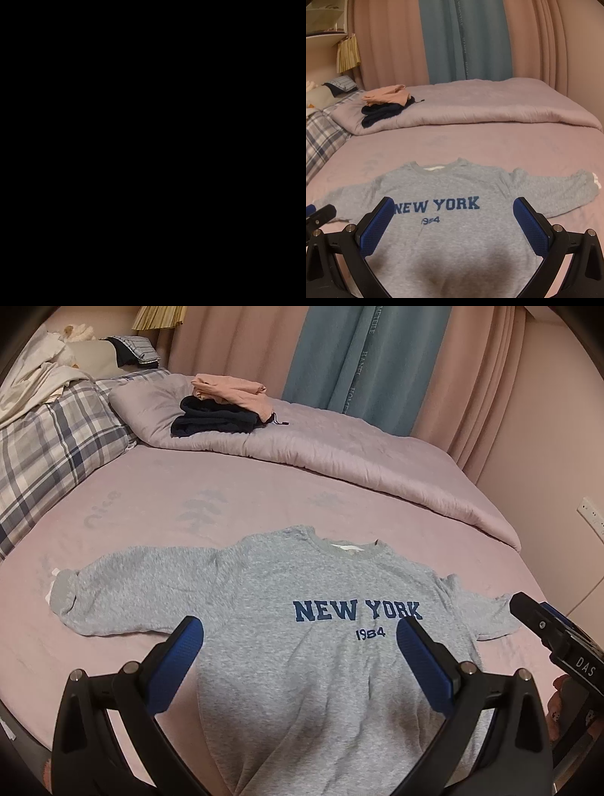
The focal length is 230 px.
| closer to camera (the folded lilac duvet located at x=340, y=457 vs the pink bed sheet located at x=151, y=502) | pink bed sheet |
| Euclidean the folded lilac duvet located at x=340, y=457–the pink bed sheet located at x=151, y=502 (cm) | 49.5 |
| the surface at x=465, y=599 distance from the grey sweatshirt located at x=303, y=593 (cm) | 35.4 |
